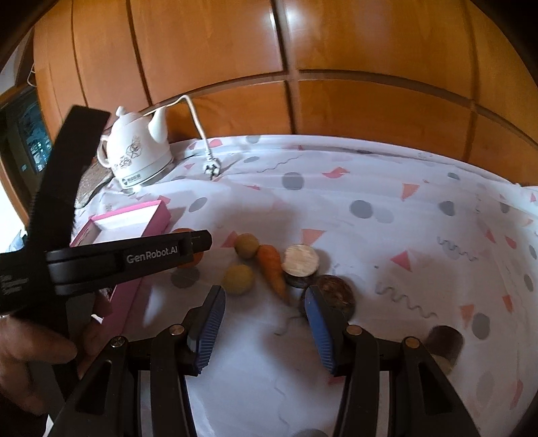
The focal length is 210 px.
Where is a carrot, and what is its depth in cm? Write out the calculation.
Location: (268, 257)
Edge pixels: (263, 244), (287, 303)
Span in pixels = √((287 - 263)² + (303 - 244)²) = 64 px
Physical span ≈ 5.7 cm
Distance from the camera = focal length · physical span / span in pixels = 210 · 5.7 / 64 = 18.7 cm
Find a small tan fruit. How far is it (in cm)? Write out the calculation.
Location: (247, 244)
Edge pixels: (241, 257), (251, 234)
Span in pixels = √((251 - 241)² + (257 - 234)²) = 25 px
Physical span ≈ 2.4 cm
Distance from the camera = focal length · physical span / span in pixels = 210 · 2.4 / 25 = 20.2 cm
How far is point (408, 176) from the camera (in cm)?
26.5
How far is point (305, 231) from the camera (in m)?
0.220
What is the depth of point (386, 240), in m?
0.195
